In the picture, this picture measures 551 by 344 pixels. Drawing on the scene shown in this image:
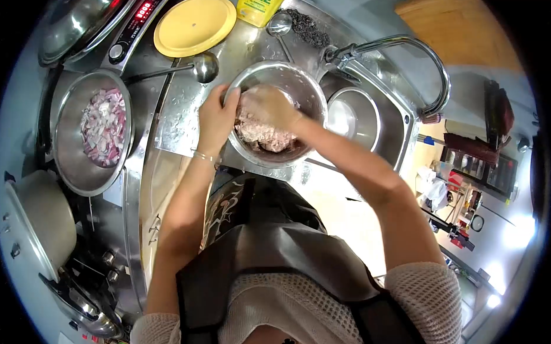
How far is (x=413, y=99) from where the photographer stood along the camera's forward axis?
537 mm

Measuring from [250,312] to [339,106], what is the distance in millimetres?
686

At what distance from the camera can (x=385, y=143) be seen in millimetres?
723

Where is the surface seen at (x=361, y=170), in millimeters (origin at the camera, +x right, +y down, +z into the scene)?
(129, -3, 249)

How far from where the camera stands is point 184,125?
0.353 meters

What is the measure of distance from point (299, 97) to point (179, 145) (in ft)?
0.978

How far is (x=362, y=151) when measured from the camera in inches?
10.59

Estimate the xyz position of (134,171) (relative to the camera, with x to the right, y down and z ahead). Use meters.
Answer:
(-0.331, -0.004, 0.330)

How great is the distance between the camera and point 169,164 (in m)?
0.604

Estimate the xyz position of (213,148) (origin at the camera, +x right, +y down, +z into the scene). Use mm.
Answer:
(-100, -38, 279)

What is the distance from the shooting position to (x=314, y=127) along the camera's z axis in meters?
0.299

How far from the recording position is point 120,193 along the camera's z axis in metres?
0.319

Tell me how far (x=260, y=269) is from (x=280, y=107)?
0.249 meters

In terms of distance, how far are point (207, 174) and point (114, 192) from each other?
0.295 m

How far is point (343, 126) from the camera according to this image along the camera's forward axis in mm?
648

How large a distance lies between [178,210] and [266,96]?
0.239 m

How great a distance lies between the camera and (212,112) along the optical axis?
10.68 inches
